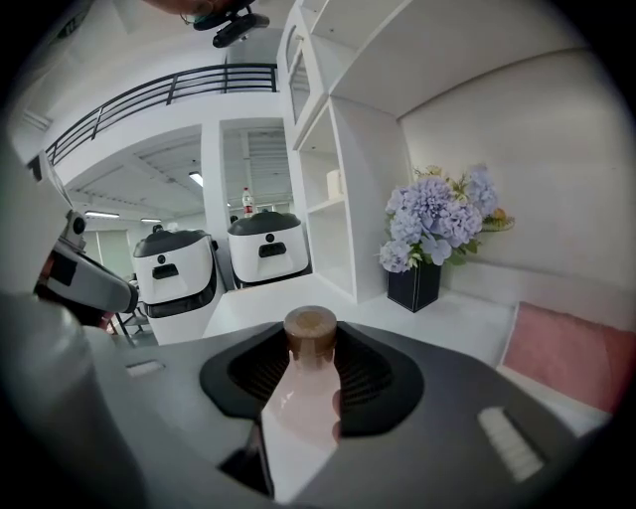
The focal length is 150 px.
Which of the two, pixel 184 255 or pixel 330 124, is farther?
pixel 184 255

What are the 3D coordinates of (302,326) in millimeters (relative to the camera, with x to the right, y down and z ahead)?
(-9, 45, 84)

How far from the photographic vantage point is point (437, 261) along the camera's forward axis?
6.45 inches

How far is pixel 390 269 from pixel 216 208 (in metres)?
1.77

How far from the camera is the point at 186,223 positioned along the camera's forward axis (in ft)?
12.57

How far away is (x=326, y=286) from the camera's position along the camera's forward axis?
0.48 m

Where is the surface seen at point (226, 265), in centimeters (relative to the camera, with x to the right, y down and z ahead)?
(-97.8, 15.2, 146.8)

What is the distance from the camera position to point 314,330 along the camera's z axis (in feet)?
0.26

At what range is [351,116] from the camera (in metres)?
0.28

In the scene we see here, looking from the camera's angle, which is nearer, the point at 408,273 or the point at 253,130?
the point at 408,273

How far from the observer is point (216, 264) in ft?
3.69

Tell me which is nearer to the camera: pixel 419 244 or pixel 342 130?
pixel 419 244

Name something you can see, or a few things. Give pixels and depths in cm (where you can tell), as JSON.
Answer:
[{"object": "small bottle", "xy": [299, 412]}, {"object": "white table", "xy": [467, 316]}, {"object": "black pot", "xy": [413, 287], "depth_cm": 26.3}, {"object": "pink mat", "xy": [568, 356]}]

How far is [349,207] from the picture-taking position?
1.004ft

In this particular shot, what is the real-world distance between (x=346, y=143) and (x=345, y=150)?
1.9cm

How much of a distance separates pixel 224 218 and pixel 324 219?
1367 mm

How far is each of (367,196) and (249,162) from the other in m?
3.23

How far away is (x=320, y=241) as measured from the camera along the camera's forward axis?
1.941 feet
